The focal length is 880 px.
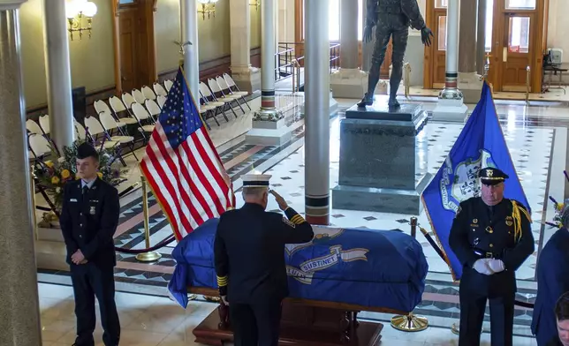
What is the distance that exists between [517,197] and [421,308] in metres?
1.72

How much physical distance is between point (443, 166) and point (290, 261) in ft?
5.06

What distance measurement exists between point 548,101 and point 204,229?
15526mm

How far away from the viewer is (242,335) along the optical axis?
18.9 feet

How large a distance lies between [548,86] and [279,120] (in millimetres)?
10032

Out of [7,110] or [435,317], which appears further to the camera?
[435,317]

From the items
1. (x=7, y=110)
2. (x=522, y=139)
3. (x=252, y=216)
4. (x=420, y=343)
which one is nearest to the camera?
(x=7, y=110)

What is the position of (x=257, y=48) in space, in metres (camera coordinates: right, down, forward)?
(-0.74, -3.45, 24.17)

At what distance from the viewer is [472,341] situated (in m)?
6.23

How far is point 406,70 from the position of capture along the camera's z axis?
67.2ft

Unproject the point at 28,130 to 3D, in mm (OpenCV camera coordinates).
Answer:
(-3742, -627, 12828)

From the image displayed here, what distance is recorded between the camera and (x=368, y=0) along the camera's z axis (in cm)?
1138

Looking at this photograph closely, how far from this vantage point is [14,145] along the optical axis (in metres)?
4.42

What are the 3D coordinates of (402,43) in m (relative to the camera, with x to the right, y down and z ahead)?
(1.54, -1.69, 11.45)

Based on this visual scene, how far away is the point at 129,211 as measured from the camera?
11461 mm

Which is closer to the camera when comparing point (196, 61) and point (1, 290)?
point (1, 290)

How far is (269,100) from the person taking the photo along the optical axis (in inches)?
634

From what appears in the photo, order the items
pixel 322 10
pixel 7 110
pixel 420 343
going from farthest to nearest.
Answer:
pixel 322 10 → pixel 420 343 → pixel 7 110

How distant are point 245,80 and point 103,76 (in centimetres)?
625

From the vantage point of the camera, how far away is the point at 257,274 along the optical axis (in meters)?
5.61

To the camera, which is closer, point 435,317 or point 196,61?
point 435,317

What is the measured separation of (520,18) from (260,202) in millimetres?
18835

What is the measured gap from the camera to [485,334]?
7.26 meters
